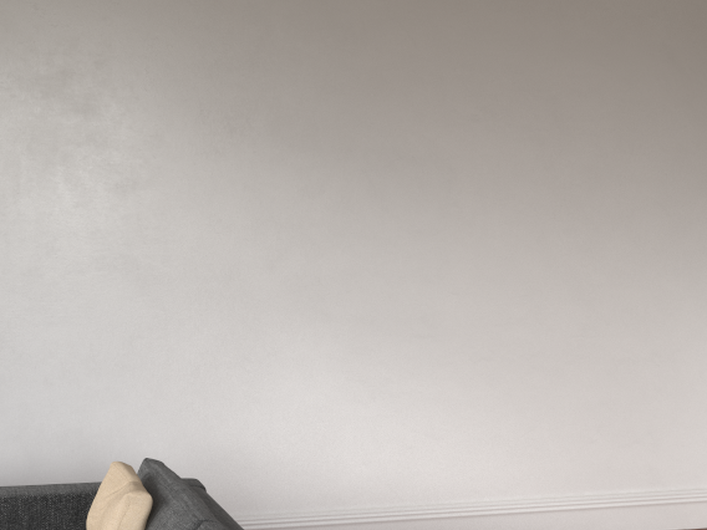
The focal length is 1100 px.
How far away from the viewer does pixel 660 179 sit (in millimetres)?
6661

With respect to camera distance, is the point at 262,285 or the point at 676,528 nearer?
the point at 262,285

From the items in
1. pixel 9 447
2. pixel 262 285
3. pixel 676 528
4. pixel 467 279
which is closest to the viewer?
pixel 9 447

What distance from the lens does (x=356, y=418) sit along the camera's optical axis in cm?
603

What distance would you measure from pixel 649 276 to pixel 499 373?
1136 mm

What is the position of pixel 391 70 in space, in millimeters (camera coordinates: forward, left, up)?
(6068, -207, 1063)

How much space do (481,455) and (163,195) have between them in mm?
2320

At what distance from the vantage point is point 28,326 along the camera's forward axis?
5439 mm

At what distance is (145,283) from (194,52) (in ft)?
3.97

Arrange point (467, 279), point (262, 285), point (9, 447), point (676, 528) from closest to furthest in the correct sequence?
point (9, 447) < point (262, 285) < point (467, 279) < point (676, 528)

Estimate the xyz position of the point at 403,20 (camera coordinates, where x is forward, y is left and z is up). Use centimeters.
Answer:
(609, -28, 134)

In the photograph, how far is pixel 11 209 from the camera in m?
5.40

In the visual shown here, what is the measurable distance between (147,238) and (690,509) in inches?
146

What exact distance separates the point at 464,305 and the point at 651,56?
190 centimetres

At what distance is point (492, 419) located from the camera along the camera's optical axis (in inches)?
248

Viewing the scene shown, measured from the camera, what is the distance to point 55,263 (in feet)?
18.0

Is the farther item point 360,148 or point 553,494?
point 553,494

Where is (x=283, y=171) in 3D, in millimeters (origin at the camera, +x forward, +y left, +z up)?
(5869, 373, 497)

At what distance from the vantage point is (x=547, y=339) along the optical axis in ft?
21.1

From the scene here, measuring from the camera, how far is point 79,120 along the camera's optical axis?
18.1ft

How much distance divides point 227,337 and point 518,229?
180 centimetres

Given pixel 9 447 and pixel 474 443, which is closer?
pixel 9 447

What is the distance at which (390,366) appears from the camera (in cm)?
609
